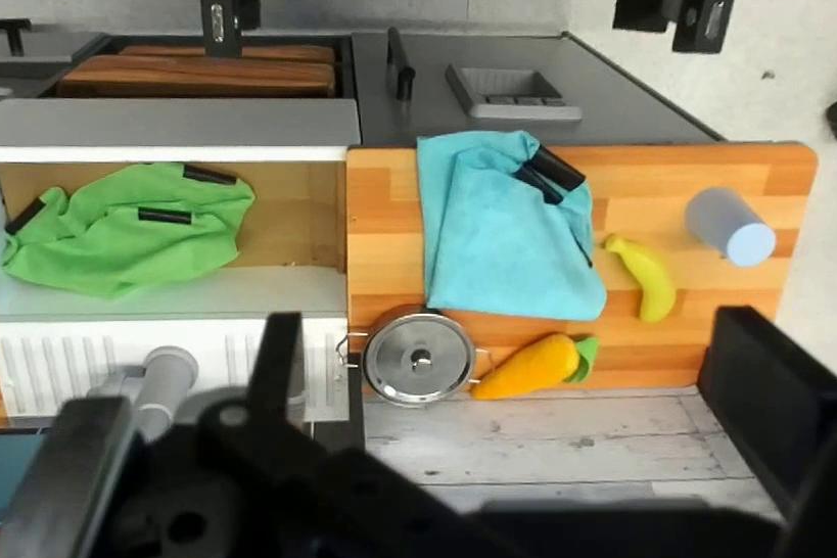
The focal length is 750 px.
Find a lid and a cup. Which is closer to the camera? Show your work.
Lid: pixel (434, 374), depth ≈ 69.4 cm
Cup: pixel (731, 225), depth ≈ 57.0 cm
Compare the depths: 57.0 < 69.4
Closer to the camera: cup
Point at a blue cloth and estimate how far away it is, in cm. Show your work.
Location: (512, 243)
Edges: (423, 232), (592, 223)
Apparent size = √((592 - 423)² + (232 - 223)²) = 169 px
Real size ≈ 14.0 cm
Depth = focal length · real size / apparent size = 750 · 14.0 / 169 = 62.1 cm
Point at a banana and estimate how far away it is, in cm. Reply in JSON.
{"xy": [645, 278], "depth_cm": 62.8}
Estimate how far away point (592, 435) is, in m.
0.687
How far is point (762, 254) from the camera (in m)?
0.569
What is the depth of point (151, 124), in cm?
68.9
